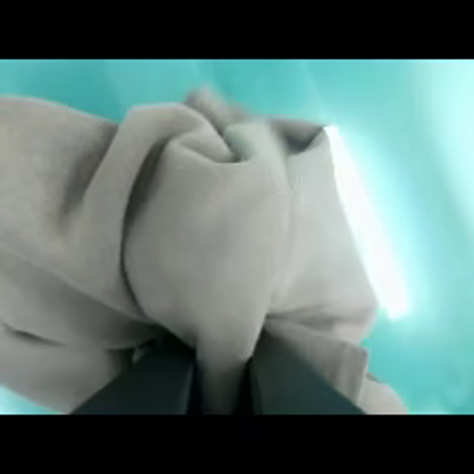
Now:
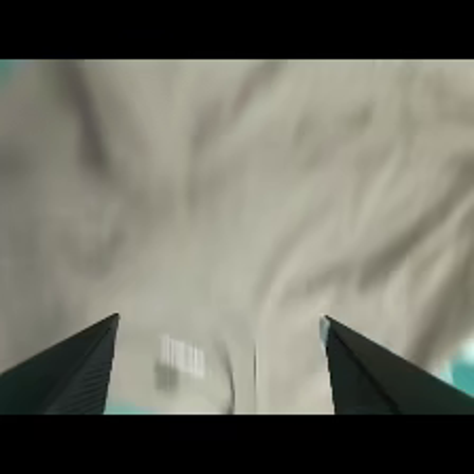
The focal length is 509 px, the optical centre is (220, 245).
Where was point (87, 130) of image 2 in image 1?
out of view
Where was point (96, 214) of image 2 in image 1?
out of view
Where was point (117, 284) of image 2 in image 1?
out of view
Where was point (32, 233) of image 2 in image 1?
out of view
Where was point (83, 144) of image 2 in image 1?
out of view
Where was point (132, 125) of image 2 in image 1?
out of view
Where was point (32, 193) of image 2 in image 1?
out of view
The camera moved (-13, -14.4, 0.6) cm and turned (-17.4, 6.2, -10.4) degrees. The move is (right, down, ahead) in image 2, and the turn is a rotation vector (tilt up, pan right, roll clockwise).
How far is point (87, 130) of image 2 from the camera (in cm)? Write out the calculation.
In image 1: out of view, so can't triangulate
Depth ≈ 29.7 cm
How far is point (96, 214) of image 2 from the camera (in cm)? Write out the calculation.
In image 1: out of view, so can't triangulate
Depth ≈ 31.2 cm
